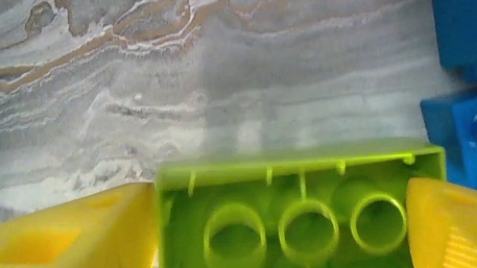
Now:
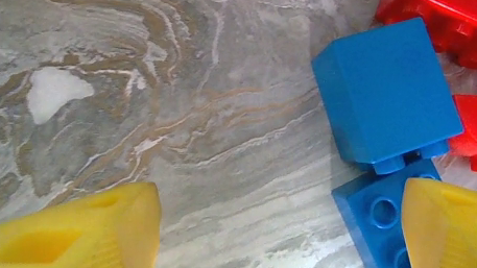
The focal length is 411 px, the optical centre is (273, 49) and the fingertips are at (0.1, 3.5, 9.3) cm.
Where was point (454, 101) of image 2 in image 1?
out of view
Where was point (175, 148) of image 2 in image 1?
[238, 11]
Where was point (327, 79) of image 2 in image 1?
out of view
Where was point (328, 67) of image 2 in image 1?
out of view
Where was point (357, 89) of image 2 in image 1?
out of view
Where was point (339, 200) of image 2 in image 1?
[429, 114]
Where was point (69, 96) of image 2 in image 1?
out of view
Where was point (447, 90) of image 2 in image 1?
out of view
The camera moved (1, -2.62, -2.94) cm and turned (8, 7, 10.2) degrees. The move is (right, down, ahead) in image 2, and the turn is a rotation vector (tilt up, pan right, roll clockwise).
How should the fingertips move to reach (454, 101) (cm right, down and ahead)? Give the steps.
In image 1: out of view, so can't triangulate
Depth ≈ 12.9 cm
Right of the camera = (x - centre x) * depth / focal length = (454 - 273) * 12.9 / 411 = 5.7 cm
Down from the camera = (y - centre y) * depth / focal length = (101 - 49) * 12.9 / 411 = 1.6 cm
From the fingertips = (right, down, depth) - fingertips = (5.7, 1.6, 12.9) - (0.1, 3.5, 9.3) = (5.6, -1.9, 3.6) cm
Would closing now pinch that exact spot? no
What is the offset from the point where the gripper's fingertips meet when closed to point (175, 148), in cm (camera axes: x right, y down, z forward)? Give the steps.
In image 1: (238, 11)
Lens distortion: small
With the camera's turn undone = (238, 11) rotated by (-8, -7, -10.2) degrees = (186, 80)
Parallax in y = 80 - 148 = -68 px
Pixels from centre = 80 - 49 = 31 px
Depth = (focal length * move down - pixels from centre * move ahead) / parallax = (411 * (-2.62) - 31 * (-2.94)) / (-68) = (-1076.82 - (-91.14)) / (-68) = -985.68 / (-68) = 14.5 cm
Right of the camera = (x - centre x) * depth / focal length = (175 - 273) * 14.5 / 411 = -3.5 cm
Down from the camera = (y - centre y) * depth / focal length = (148 - 49) * 14.5 / 411 = 3.5 cm
From the fingertips = (right, down, depth) - fingertips = (-3.5, 3.5, 14.5) - (0.1, 3.5, 9.3) = (-3.6, 0.0, 5.2) cm
Would closing now pinch that exact spot? no
